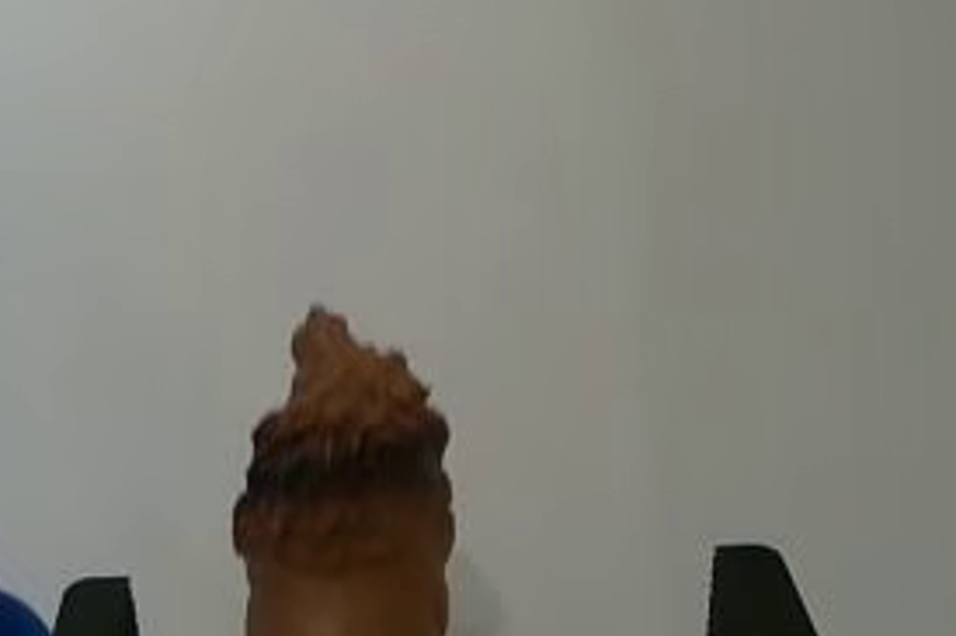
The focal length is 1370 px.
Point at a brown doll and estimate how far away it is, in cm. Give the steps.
Location: (345, 498)
Opposite edges: (248, 608), (446, 608)
Size in pixels = 446 - 248 = 198 px
Real size ≈ 3.0 cm
Distance from the camera = focal length * real size / size in pixels = 1370 * 3.0 / 198 = 20.8 cm
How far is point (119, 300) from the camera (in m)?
0.310
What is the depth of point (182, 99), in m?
0.359
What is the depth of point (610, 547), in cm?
26.8
